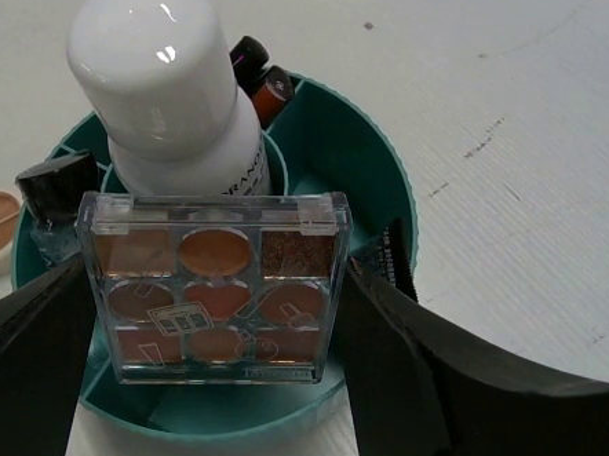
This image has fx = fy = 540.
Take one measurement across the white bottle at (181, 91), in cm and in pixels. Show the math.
Physical size ≈ 3.4 cm
Opposite edges: (101, 123), (234, 71)
Size in pixels = √((234 − 101)² + (123 − 71)²) = 143 px
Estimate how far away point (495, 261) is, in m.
0.271
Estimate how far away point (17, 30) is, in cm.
39.6
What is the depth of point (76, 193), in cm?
19.8
